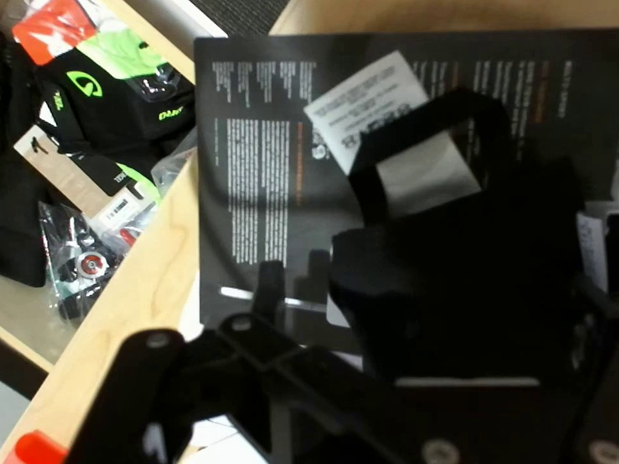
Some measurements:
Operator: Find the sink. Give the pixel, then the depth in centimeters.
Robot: No sink in view
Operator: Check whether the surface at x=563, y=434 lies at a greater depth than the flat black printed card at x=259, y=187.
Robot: No
